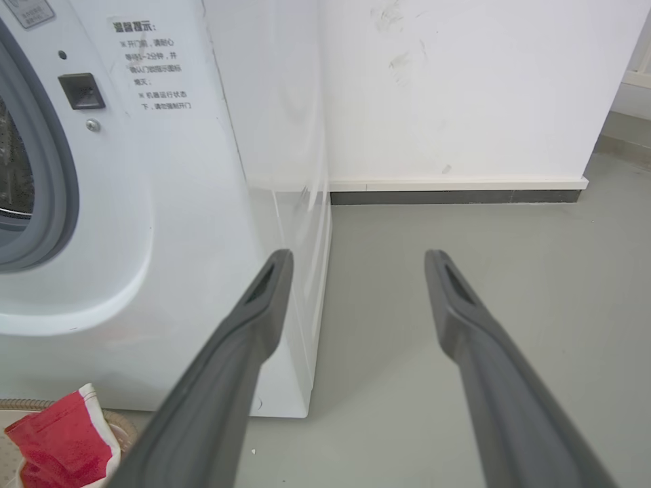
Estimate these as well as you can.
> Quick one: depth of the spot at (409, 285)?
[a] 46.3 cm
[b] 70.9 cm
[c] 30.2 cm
b
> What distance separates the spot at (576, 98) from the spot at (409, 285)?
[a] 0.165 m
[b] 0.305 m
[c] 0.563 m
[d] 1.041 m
c
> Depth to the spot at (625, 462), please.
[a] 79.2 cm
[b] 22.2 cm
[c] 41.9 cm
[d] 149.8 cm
c
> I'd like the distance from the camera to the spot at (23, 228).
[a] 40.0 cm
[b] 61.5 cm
a
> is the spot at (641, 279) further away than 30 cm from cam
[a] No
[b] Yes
b
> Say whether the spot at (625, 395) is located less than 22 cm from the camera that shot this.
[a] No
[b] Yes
a
